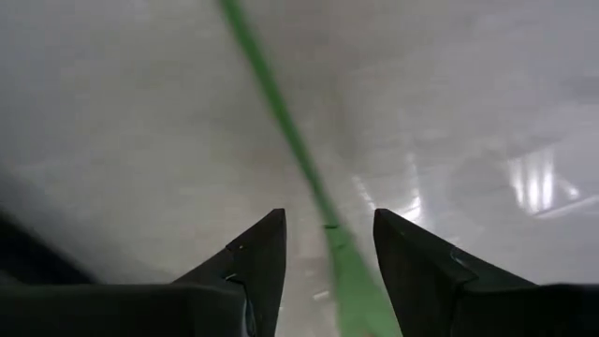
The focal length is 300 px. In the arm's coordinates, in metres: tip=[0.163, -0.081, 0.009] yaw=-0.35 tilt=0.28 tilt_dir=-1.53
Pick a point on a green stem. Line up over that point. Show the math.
Green stem: pixel (280, 122)
Where the gripper would land: (320, 182)
Offset right in the picture ≈ -0.015 m
Offset up in the picture ≈ 0.030 m
Picture right, in the arm's axes = (cos(yaw), sin(yaw)) = (cos(-0.35), sin(-0.35)) = (0.939, -0.343)
Picture up, in the arm's axes = (-sin(yaw), cos(yaw)) = (0.343, 0.939)
Move = offset right × picture right + offset up × picture up = -0.015 × (0.939, -0.343) + 0.030 × (0.343, 0.939) = (-0.004, 0.033) m
Goal = tip + move = (0.163, -0.081) + (-0.004, 0.033) = (0.159, -0.048) m
Length of the move = √((-0.004)² + 0.033²) = 0.033 m
Lined up before the move (within 0.02 m)? 0.033 ≥ 0.02, so no
